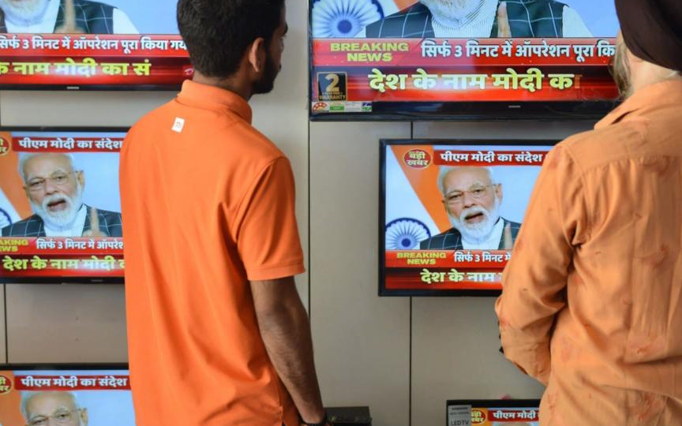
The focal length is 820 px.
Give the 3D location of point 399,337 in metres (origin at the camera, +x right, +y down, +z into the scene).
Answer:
(0.20, 0.43, 2.90)

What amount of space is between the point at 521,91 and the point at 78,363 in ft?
5.58

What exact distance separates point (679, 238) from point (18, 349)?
7.35ft

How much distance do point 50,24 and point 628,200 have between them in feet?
6.30

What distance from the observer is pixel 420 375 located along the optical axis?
2921 millimetres

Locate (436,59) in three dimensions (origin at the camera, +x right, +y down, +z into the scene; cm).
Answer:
(30, -49, 264)

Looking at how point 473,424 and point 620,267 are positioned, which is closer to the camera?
point 620,267

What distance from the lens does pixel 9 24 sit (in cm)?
252

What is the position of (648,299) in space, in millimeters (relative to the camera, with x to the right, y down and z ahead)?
(486, 136, 1349)

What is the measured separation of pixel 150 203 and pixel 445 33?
140 cm

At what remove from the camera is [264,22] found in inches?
61.0

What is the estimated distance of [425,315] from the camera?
2900 mm

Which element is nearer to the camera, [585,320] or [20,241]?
[585,320]

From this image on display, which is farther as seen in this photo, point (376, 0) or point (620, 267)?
point (376, 0)

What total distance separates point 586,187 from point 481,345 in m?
1.70

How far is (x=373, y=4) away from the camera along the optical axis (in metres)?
2.60

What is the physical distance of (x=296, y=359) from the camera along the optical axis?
154 centimetres

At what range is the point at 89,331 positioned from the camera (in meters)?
2.81

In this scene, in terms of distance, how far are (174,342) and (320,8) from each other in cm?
140

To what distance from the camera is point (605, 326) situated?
137 cm

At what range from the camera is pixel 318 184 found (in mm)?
2803
